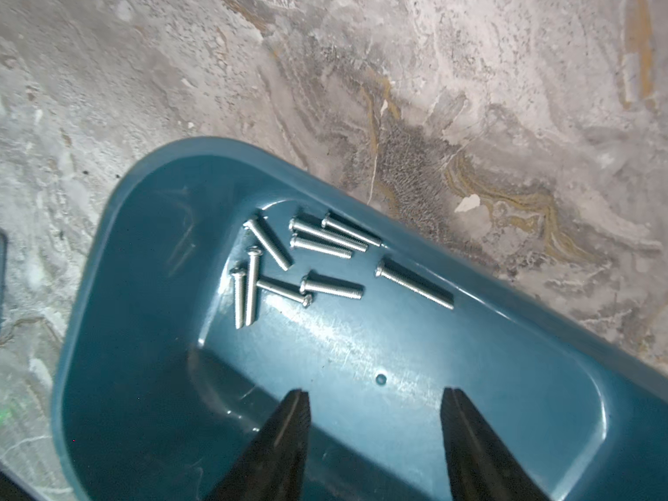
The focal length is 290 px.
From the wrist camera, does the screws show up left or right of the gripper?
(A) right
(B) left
(B)

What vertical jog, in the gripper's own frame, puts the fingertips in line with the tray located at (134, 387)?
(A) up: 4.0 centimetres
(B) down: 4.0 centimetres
(B)

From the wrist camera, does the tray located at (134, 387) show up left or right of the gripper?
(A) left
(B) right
(A)

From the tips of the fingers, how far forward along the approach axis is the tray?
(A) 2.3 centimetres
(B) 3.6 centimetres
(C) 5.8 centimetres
(B)

